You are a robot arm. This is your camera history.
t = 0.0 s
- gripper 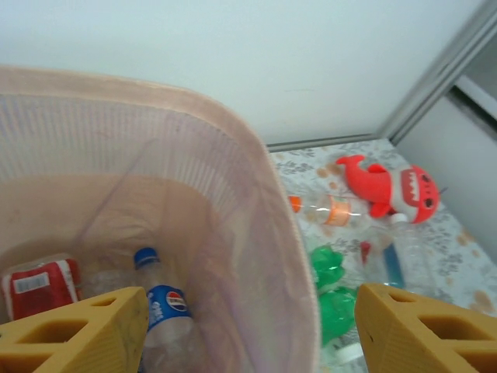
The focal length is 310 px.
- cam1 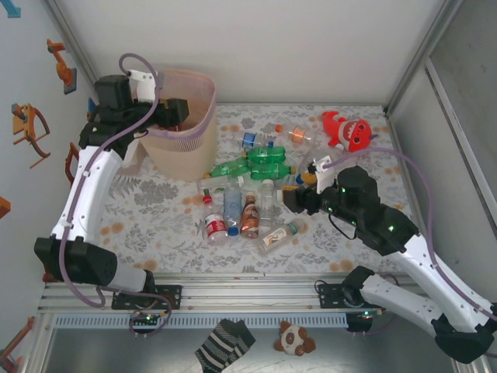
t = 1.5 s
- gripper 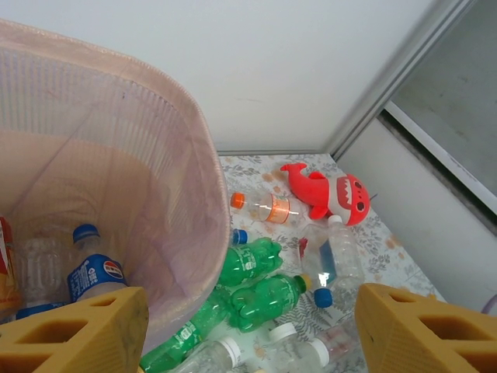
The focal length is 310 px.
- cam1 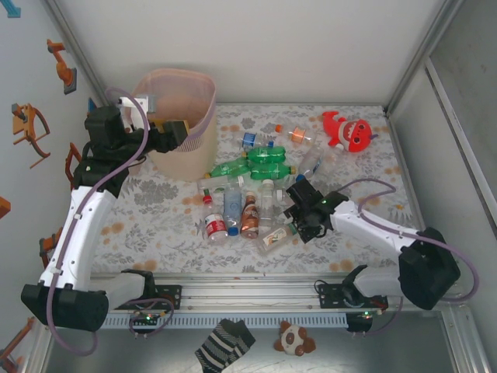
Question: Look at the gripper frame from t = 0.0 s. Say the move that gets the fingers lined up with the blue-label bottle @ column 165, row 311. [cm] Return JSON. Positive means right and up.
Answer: {"right_cm": -8.9, "up_cm": -18.6}

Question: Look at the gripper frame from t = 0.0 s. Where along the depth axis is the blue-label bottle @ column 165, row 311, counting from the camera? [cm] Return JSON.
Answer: {"estimate_cm": 32.2}

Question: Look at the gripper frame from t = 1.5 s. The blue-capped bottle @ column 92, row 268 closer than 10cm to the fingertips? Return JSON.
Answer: {"estimate": false}

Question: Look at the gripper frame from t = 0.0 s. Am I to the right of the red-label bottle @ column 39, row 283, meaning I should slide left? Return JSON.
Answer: {"estimate": true}

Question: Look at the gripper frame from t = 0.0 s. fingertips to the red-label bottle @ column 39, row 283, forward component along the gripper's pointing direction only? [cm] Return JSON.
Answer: {"estimate_cm": 13.7}

